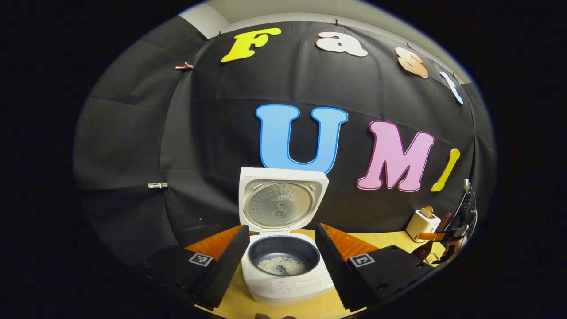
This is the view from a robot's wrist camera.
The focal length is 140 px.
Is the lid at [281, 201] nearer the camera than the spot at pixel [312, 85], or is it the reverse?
The lid at [281, 201].
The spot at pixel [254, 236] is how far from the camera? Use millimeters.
405 mm.
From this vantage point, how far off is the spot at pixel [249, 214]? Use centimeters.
38.2 cm.
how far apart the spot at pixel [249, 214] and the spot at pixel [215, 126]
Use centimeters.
45.1 cm.
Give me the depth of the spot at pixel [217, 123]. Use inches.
22.2 in.
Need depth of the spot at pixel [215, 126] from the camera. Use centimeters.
56.9 cm.
